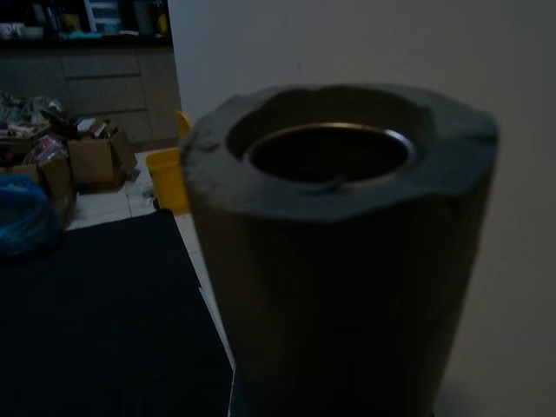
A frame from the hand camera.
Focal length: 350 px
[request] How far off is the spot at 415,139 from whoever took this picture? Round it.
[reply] 9 centimeters
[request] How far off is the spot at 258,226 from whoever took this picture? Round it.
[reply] 6 centimeters
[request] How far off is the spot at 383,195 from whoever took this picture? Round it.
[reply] 6 centimeters
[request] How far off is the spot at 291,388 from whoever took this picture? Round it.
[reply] 8 centimeters
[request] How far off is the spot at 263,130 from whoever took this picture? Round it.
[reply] 9 centimeters
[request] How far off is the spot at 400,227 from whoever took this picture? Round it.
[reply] 6 centimeters
